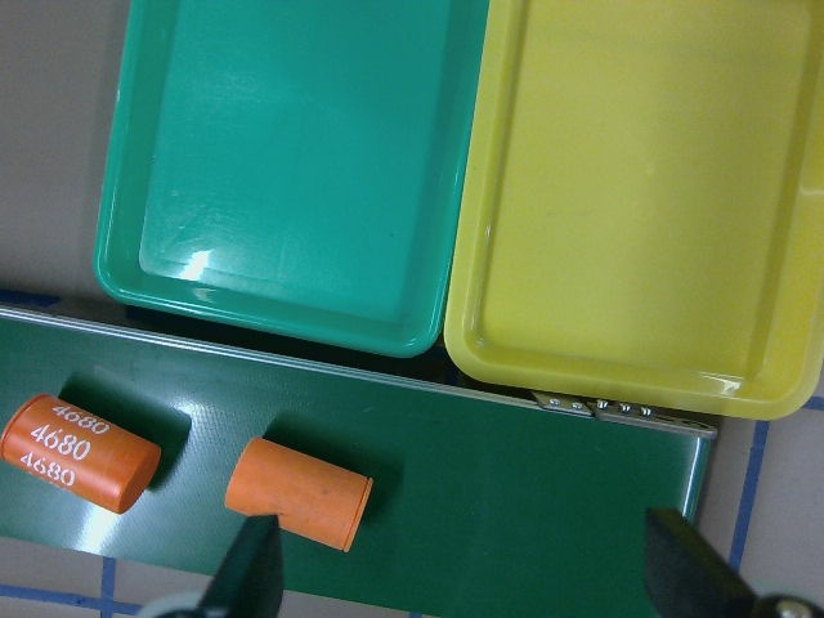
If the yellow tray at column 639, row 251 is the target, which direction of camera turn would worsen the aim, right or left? left
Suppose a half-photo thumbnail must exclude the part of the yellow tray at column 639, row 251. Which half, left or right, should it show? left
